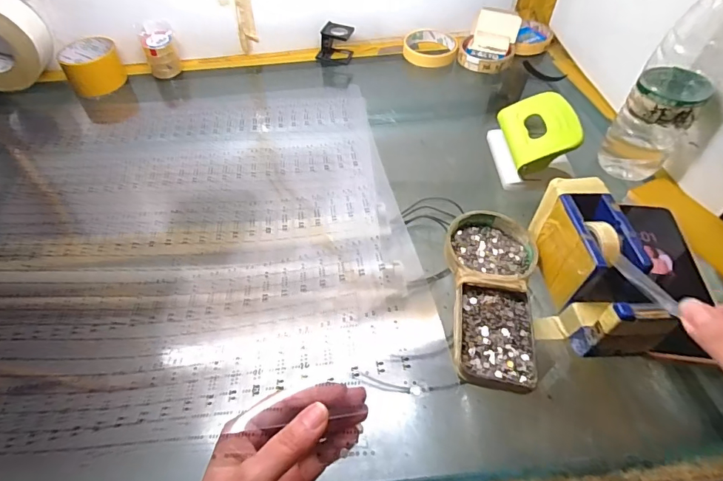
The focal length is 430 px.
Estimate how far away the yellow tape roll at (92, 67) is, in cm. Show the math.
Edges: (80, 39), (108, 95)
True size ≈ 9.7 cm
Size in the image = √((108 − 80)² + (95 − 39)²) = 63 px
Distance from the camera = focal length × true size / size in the image = 430 × 9.7 / 63 = 66.2 cm
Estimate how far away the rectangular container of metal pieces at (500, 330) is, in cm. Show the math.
Edges: (497, 284), (497, 389)
True size ≈ 8.8 cm
Size in the image = 389 − 284 = 105 px
Distance from the camera = focal length × true size / size in the image = 430 × 8.8 / 105 = 36.0 cm
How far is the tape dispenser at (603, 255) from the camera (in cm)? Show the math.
Edges: (596, 177), (596, 355)
True size ≈ 15.1 cm
Size in the image = 355 − 177 = 178 px
Distance from the camera = focal length × true size / size in the image = 430 × 15.1 / 178 = 36.5 cm
